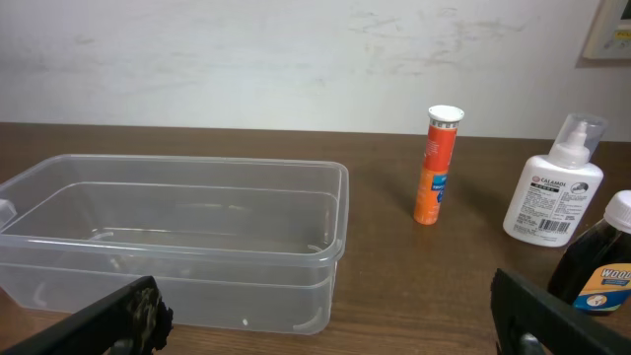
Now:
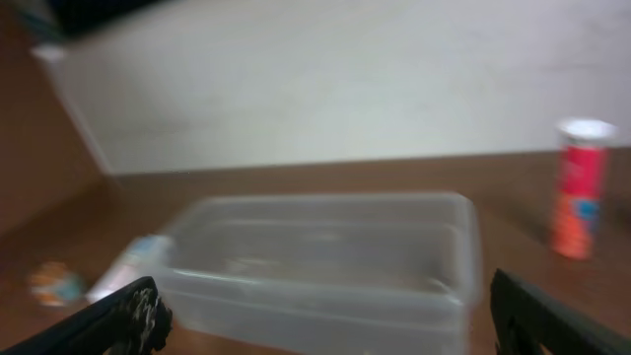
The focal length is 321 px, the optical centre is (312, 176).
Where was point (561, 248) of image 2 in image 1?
[419, 217]
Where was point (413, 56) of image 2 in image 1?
[313, 28]
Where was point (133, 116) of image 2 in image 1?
out of view
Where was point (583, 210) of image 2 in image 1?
[435, 183]
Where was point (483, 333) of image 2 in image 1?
[349, 290]
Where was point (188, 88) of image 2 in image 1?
[45, 18]
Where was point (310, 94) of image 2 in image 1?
[203, 51]
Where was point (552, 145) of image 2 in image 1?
[423, 131]
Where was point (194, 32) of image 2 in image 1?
out of view
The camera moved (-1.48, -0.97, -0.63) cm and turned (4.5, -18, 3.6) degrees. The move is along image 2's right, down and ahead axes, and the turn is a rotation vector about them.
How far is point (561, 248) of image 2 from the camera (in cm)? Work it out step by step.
Match in image 1: (419, 217)
Lens distortion: small
Corrected for the turn = (419, 217) rotated by (-4.5, 18, -3.6) degrees = (556, 241)
Shift in y = 241 - 248 = -7 px, too small to triangulate
Estimated depth: about 32.7 cm
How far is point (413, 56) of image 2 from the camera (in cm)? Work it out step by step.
Match in image 1: (313, 28)
Lens distortion: small
Corrected for the turn = (313, 28) rotated by (-4.5, 18, -3.6) degrees = (407, 49)
Shift in y = 49 - 56 = -7 px, too small to triangulate
Estimated depth: about 54.6 cm
